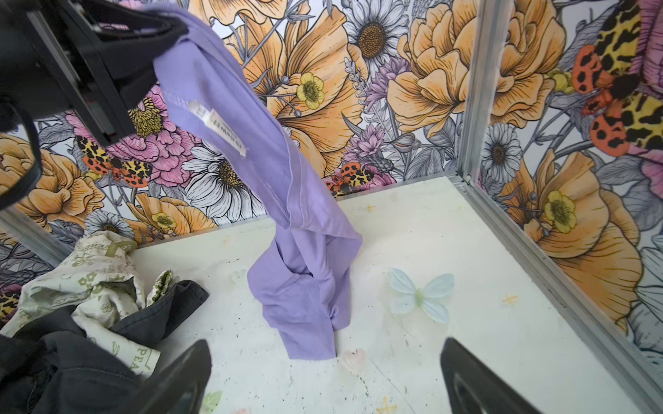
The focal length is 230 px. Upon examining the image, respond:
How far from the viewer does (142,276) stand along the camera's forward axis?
58.1cm

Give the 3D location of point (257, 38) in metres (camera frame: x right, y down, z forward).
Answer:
(-0.127, -0.316, 0.434)

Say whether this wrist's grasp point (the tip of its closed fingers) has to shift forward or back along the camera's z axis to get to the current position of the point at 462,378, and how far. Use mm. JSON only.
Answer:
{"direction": "back", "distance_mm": 17}

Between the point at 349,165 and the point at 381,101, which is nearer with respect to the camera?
the point at 381,101

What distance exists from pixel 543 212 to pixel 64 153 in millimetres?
1021

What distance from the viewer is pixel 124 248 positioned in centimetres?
63.8

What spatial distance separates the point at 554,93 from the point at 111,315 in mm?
774

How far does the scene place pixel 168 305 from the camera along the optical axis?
40.5 cm

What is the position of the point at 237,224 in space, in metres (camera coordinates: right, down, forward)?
(-0.253, 0.016, 0.668)

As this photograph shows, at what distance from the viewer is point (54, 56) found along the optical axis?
14.0 centimetres

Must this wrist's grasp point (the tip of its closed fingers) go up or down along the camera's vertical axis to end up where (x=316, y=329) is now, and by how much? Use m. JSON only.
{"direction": "down", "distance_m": 0.105}

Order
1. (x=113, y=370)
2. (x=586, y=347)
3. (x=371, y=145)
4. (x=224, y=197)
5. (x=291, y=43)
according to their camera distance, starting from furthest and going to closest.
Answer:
1. (x=224, y=197)
2. (x=371, y=145)
3. (x=291, y=43)
4. (x=113, y=370)
5. (x=586, y=347)

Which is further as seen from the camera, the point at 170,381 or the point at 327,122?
the point at 327,122

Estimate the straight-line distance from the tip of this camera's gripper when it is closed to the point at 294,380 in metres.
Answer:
0.292

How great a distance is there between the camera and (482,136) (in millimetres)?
532

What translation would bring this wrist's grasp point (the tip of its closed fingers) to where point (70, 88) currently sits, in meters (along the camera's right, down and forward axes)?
(-0.165, -0.131, 0.057)

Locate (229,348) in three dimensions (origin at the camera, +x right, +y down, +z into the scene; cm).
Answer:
(-15.9, 20.3, 38.8)

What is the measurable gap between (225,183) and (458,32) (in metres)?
0.596

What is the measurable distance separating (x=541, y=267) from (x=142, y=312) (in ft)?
2.240

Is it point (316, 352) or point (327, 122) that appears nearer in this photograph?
point (316, 352)

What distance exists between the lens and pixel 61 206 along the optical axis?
63.2 cm

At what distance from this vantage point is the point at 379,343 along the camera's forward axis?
339mm

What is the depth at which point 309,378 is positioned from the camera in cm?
32.8

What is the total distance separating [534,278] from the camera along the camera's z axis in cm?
35.2

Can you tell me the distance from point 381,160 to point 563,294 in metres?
0.408

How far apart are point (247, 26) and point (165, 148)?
1.043 ft

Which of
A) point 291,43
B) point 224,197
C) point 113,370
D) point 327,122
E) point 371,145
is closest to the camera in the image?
point 113,370
